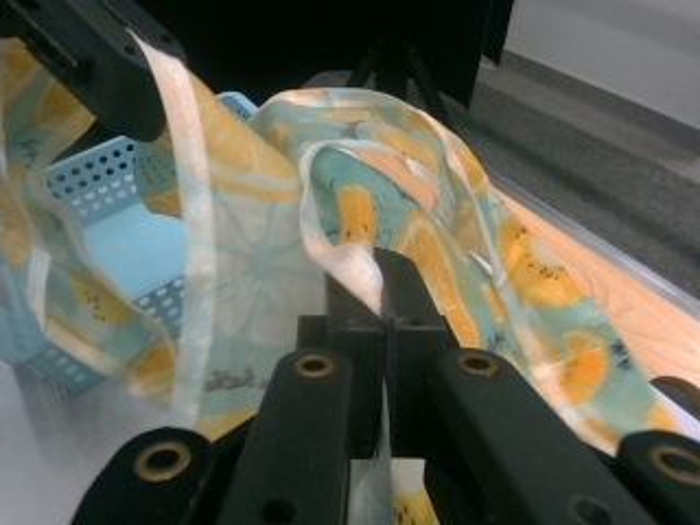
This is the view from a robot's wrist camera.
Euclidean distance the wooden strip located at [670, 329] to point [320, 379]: 46.6 cm
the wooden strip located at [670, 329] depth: 43.3 cm
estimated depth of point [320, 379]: 6.8 cm
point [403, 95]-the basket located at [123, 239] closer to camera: the basket located at [123, 239]
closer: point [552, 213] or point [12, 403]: point [12, 403]
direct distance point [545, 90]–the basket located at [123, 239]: 168.6 cm
